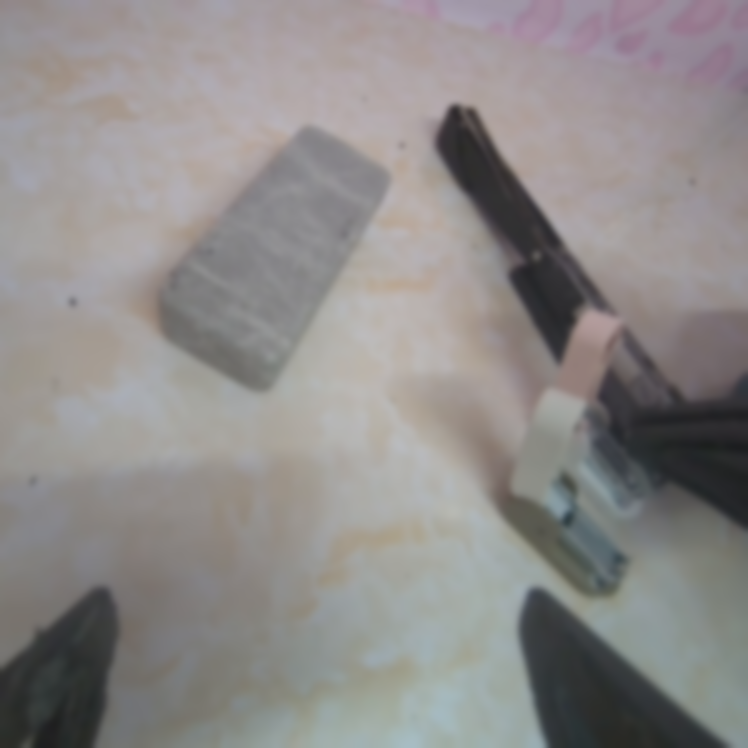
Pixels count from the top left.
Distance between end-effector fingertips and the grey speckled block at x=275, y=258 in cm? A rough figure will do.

Roughly 16 cm.

